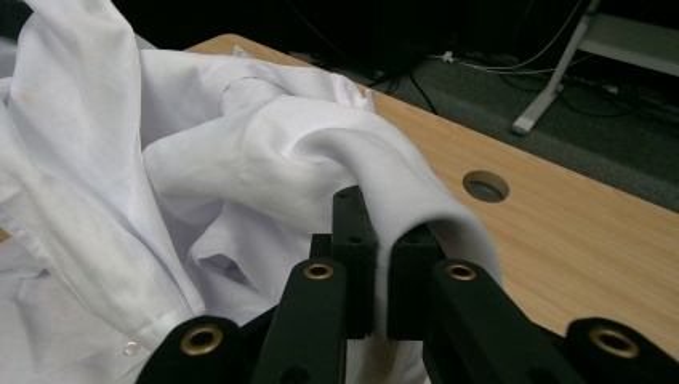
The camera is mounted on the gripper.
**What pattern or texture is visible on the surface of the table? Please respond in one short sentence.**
The table has a light brown wood-grain surface.

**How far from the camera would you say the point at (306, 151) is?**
13.1 cm.

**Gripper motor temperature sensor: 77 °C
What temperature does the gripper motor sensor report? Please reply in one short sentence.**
The gripper motor temperature sensor reports 77 °C.

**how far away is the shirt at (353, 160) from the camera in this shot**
10.8 cm.

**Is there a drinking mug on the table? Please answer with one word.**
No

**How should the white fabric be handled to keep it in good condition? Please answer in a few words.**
Grip gently and avoid snagging.

